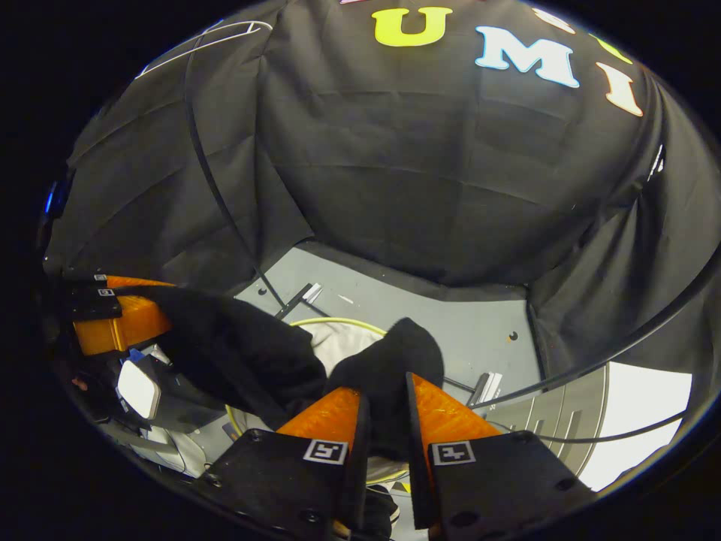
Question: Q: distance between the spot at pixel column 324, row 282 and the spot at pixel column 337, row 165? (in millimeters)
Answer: 571 millimeters

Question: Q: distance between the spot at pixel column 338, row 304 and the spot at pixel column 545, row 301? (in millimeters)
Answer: 1013 millimeters

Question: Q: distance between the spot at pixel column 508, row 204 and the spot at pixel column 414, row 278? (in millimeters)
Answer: 589 millimeters

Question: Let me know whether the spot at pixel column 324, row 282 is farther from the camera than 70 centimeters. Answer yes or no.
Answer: yes

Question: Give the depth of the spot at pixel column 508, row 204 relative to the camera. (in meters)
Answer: 0.715 meters

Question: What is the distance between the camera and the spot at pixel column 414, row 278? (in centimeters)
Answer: 113.8 centimeters

